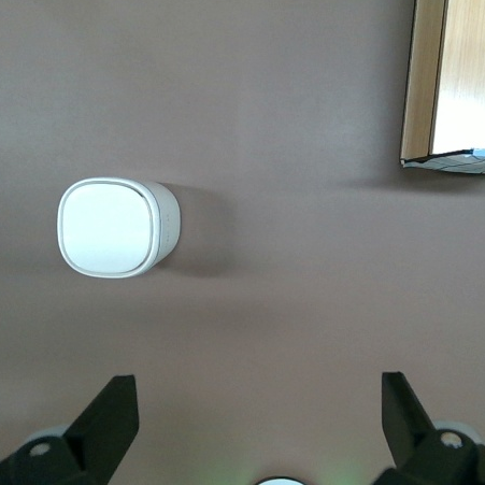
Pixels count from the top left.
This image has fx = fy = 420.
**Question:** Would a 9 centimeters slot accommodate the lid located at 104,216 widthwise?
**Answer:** Nope.

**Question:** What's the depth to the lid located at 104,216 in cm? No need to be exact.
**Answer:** 52 centimeters.

